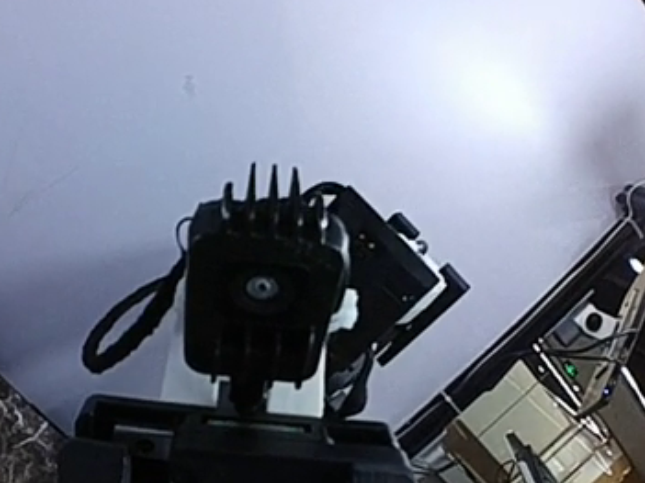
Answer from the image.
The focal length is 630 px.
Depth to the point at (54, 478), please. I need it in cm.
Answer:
59 cm
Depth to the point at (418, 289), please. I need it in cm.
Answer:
25 cm
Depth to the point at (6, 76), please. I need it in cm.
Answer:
67 cm
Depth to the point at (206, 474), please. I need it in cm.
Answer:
17 cm
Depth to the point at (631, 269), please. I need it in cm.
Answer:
80 cm
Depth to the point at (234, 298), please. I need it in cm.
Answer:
15 cm
